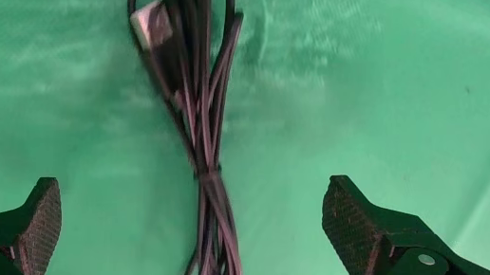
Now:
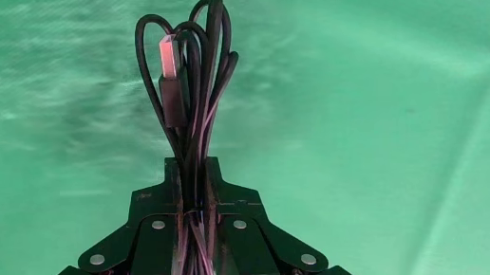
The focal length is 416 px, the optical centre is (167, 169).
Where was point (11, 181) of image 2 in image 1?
[43, 160]
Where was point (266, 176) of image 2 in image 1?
[313, 159]
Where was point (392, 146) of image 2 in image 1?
[446, 129]
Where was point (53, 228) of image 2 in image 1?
[86, 209]
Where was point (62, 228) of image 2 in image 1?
[95, 210]
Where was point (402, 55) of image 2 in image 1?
[471, 30]
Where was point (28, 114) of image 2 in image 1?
[64, 86]
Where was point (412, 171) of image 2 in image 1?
[462, 155]
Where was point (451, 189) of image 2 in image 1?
out of view
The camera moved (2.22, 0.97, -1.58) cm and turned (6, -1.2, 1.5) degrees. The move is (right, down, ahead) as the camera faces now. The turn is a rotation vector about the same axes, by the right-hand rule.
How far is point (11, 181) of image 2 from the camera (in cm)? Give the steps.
Match in image 1: (43, 160)
Lens distortion: small
Corrected for the turn = (43, 160) rotated by (-6, 1.2, -1.5) degrees = (52, 207)
Parallax in x = 52 − 11 = 41 px
Pixels from centre = 52 − 167 = -115 px
Depth = (focal length × move right − pixels from centre × move ahead) ÷ parallax = (416 × 2.22 − (-115) × (-1.58)) ÷ 41 = (923.52 − 181.7) ÷ 41 = 741.82 ÷ 41 = 18.1 cm
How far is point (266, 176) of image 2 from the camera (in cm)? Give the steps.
Match in image 1: (313, 159)
Lens distortion: small
Corrected for the turn = (313, 159) rotated by (-6, 1.2, -1.5) degrees = (324, 199)
Parallax in x = 324 − 266 = 58 px
Pixels from centre = 324 − 167 = 157 px
Depth = (focal length × move right − pixels from centre × move ahead) ÷ parallax = (416 × 2.22 − 157 × (-1.58)) ÷ 58 = (923.52 − (-248.06)) ÷ 58 = 1171.58 ÷ 58 = 20.2 cm
